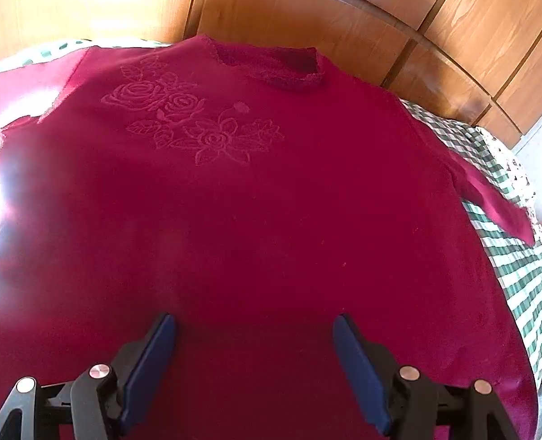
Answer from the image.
Of pixel (345, 85) and the red sweater at pixel (244, 227), which has the smaller depth?
The red sweater at pixel (244, 227).

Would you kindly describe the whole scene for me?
A dark red garment with a raised floral pattern near its neckline is spread out and fills most of the view. Beneath it is a green and white checked cloth, with brown wood behind. Two dark gripper fingers reach in from the bottom edge.

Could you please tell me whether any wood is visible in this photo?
Yes, there is a brown wooden surface along the top of the photo.

Is the separation between pixel (334, 184) and the camera under 30 cm? Yes or no?
Yes.

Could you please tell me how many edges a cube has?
A cube has twelve edges.

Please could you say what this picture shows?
The picture shows a deep red long-sleeved top laid out on a checked cloth, with a gripper's two fingers in front of it.

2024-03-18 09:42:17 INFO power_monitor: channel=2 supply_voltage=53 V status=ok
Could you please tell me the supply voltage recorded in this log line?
The recorded supply voltage is 53 V.

Is the distance from the camera to pixel (385, 38) smaller than the distance from the camera to pixel (372, 168)? Yes or no?
No.

